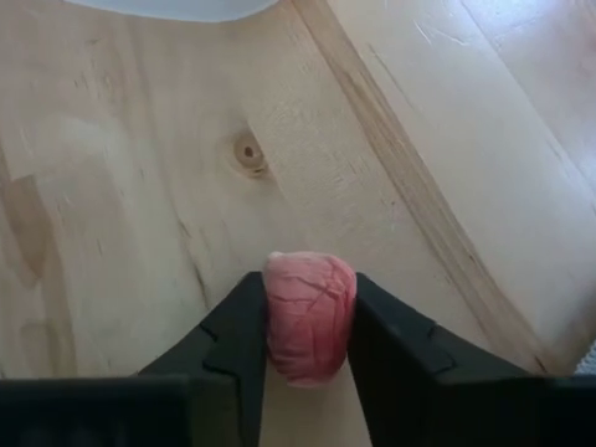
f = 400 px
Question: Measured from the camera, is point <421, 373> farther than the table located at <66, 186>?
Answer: No

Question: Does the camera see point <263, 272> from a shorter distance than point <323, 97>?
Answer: Yes

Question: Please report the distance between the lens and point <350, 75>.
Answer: 12.2 centimeters or so.

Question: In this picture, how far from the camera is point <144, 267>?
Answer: That's 10.2 centimeters.

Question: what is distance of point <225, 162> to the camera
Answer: The depth is 11.1 centimeters.

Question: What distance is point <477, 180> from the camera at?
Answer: The depth is 11.8 centimeters.

